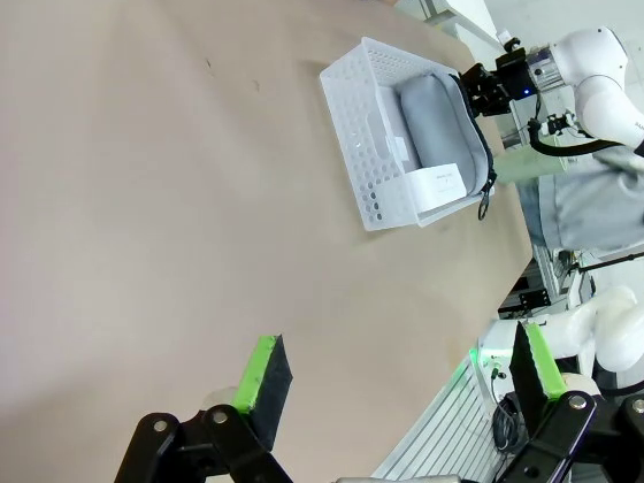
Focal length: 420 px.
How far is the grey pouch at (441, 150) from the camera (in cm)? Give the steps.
True span ≈ 9.7 cm
Edge pixels: (419, 160), (481, 134)
Span in the image = √((481 − 419)² + (160 − 134)²) = 67 px
Distance = focal length × true span ÷ span in the image = 420 × 9.7 ÷ 67 = 60.8 cm
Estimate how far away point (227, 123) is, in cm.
34.6
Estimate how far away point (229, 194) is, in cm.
33.2
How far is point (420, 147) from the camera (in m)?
0.599
